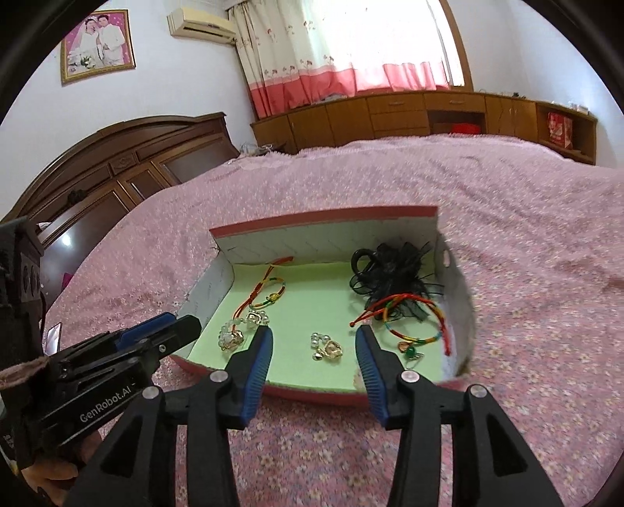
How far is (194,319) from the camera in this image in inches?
5.91

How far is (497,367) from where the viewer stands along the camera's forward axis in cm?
14.0

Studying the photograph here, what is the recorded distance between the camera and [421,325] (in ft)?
0.663

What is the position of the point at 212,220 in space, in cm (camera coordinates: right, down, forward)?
(-25.1, -12.5, 55.2)

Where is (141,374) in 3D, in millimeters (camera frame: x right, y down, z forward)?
(-87, 52, 90)

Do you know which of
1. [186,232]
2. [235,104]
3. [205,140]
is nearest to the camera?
[186,232]

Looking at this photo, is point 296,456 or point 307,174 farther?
point 307,174

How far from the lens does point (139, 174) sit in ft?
3.035

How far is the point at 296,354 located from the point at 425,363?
0.117 metres

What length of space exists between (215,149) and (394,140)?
1.215m

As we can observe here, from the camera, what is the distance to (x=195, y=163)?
4.186 ft

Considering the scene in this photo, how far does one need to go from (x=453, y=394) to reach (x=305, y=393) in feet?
0.339

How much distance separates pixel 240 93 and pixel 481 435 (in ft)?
8.578

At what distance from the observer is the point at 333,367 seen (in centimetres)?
19.7

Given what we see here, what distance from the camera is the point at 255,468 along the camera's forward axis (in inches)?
5.33

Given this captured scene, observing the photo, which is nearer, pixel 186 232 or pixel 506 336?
pixel 506 336

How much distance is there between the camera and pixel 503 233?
25.0 cm

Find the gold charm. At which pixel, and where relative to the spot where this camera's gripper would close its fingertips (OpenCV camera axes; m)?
[328, 348], offset (0.013, 0.033, 0.080)
